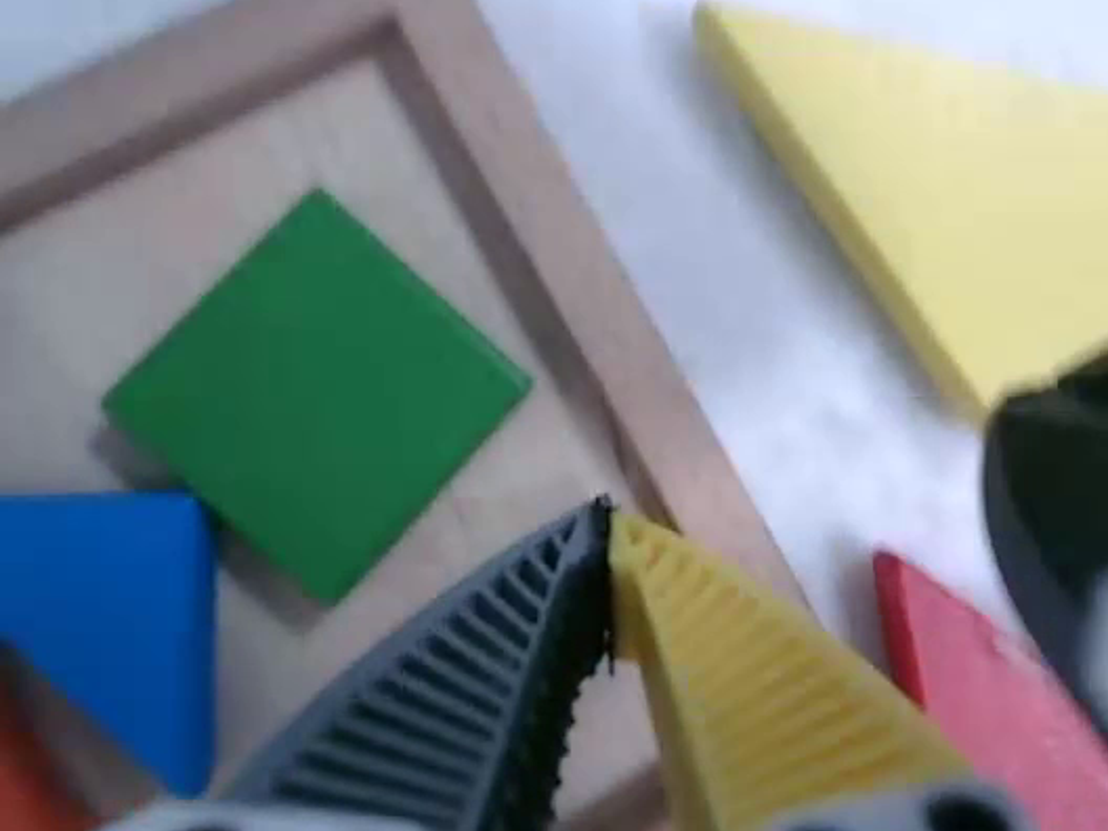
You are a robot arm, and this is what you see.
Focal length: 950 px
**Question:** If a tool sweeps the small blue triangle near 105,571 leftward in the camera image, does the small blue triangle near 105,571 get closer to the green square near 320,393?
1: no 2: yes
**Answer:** 1

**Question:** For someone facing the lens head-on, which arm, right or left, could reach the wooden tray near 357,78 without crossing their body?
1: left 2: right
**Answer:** 2

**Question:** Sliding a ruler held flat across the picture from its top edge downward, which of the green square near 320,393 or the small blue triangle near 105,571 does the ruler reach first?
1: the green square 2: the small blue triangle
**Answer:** 1

